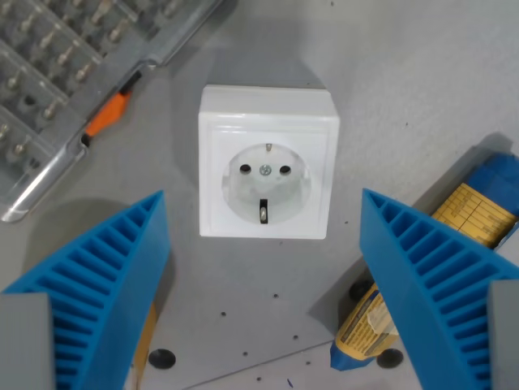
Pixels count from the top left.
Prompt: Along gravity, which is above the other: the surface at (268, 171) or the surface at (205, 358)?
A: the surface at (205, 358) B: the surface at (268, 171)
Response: B: the surface at (268, 171)

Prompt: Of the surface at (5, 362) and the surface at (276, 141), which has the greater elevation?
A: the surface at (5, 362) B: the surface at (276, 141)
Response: A: the surface at (5, 362)

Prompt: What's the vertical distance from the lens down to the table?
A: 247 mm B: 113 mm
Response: A: 247 mm

